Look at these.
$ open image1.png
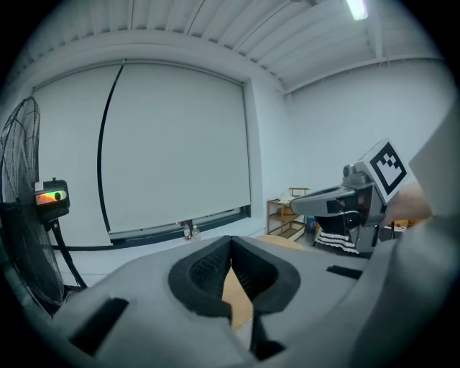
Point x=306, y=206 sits 0.13 m from the camera.
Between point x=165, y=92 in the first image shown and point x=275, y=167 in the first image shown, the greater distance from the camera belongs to point x=275, y=167 in the first image shown.
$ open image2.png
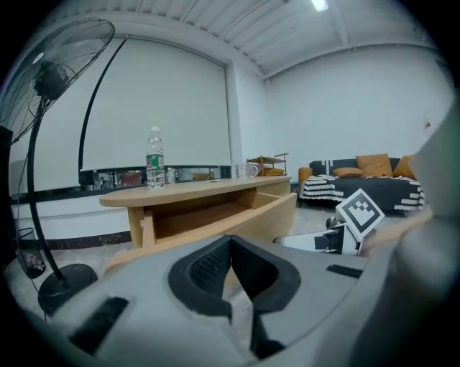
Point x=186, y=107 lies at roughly 1.12 m from the camera.
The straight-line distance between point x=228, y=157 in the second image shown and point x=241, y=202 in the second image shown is 1.21 m.
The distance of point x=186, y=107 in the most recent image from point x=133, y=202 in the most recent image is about 1.41 m.
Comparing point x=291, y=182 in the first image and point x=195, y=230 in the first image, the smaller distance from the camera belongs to point x=195, y=230 in the first image.
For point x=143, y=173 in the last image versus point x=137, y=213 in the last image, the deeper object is point x=143, y=173 in the last image.
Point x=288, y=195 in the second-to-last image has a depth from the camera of 1.49 m.
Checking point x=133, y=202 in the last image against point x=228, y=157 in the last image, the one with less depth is point x=133, y=202 in the last image.
